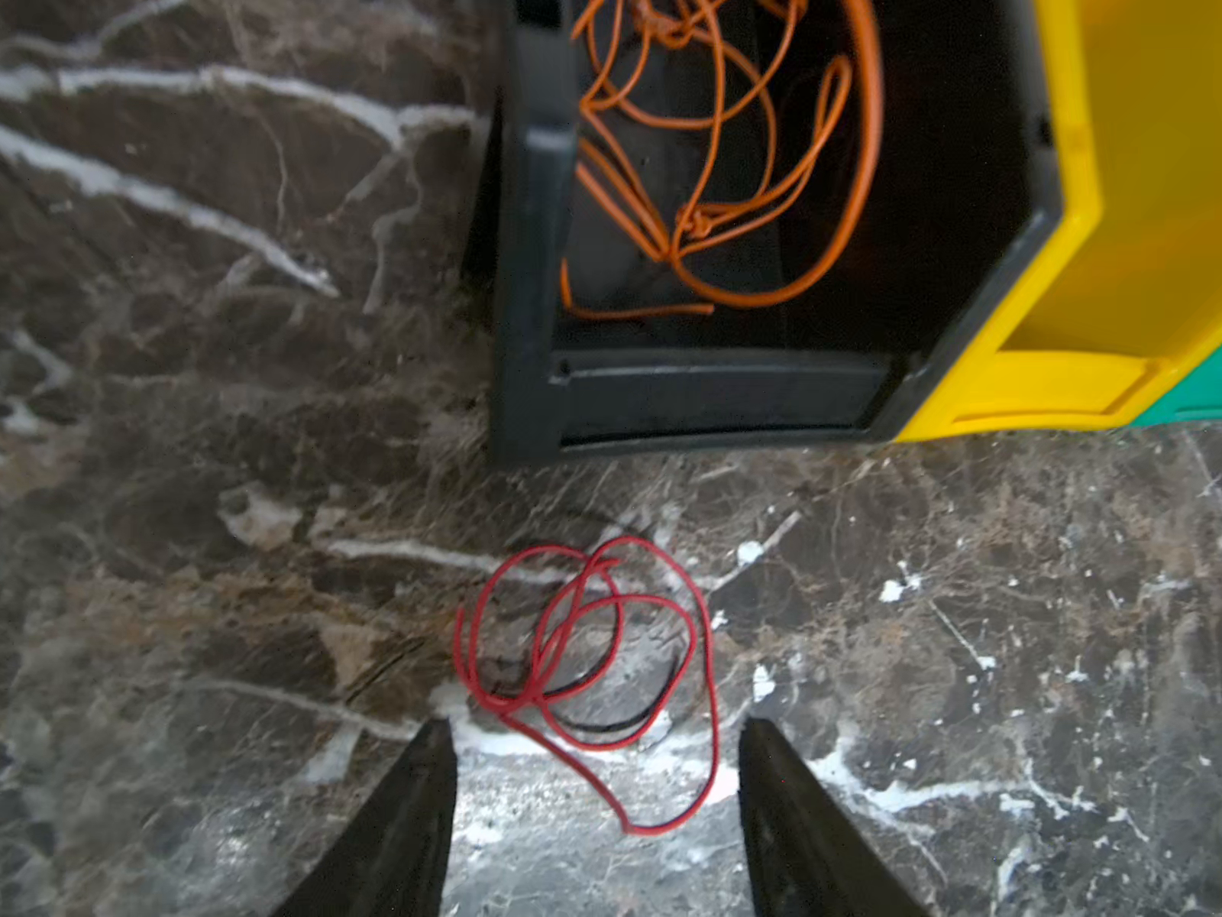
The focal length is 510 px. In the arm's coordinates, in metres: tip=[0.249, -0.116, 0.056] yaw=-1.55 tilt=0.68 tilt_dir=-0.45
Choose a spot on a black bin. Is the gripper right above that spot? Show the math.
Black bin: at (711, 388)
Going straight down, the gripper lands at: (529, 680)
Gap right in the picture ≈ 0.032 m
Gap up in the picture ≈ 0.068 m
Picture right, in the arm's axes = (cos(yaw), sin(yaw)) = (cos(-1.55), sin(-1.55)) = (0.021, -1.000)
Picture up, in the arm's axes = (-sin(yaw), cos(yaw)) = (1.000, 0.021)
Move = gap right * picture right + gap up * picture up = 0.032 * (0.021, -1.000) + 0.068 * (1.000, 0.021) = (0.069, -0.031) m
New position = tip + move = (0.249, -0.116) + (0.069, -0.031) = (0.318, -0.147) m
Length of the move = sqrt(0.069^2 + (-0.031)^2) = 0.076 m
Lined up (within 0.02 m)? 0.076 >= 0.02, so no
